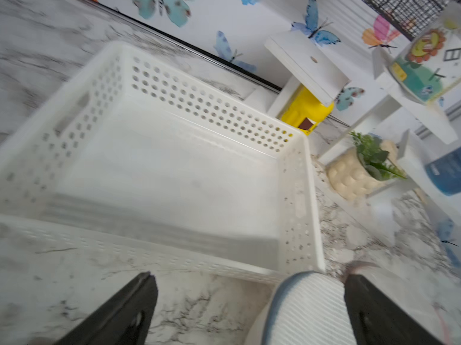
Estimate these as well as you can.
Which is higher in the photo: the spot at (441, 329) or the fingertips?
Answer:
In the photo, the fingertips appear higher than the spot at (441, 329).
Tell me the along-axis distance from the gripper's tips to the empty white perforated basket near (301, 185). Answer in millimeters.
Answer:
To be level with the empty white perforated basket near (301, 185), the gripper must still advance 231 mm.
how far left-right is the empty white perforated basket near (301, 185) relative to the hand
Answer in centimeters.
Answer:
To line the gripper up with the empty white perforated basket near (301, 185), it needs to move 8.9 cm to the right.
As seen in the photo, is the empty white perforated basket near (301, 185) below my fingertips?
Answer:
No.
